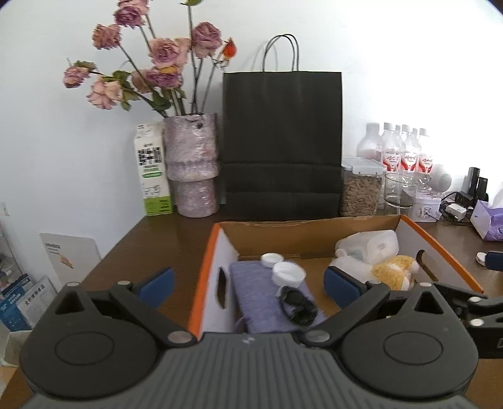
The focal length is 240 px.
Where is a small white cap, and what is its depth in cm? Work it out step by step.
Position in the image: (266, 260)
Edge pixels: (261, 260), (283, 260)
Size in pixels = 283 − 261 = 22 px
True size ≈ 3.1 cm
Distance = focal length × true size / size in pixels = 240 × 3.1 / 22 = 33.8 cm
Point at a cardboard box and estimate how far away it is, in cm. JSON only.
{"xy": [308, 243], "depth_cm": 37.8}
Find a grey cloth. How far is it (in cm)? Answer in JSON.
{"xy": [255, 290], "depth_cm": 26.6}
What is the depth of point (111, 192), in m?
0.680
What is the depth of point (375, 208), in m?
0.509
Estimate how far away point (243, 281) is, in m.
0.288
